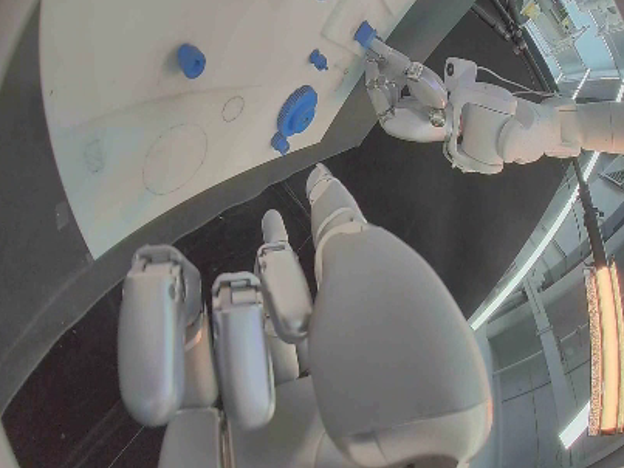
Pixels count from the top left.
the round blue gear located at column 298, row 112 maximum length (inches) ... 2.3
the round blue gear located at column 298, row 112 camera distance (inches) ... 9.1
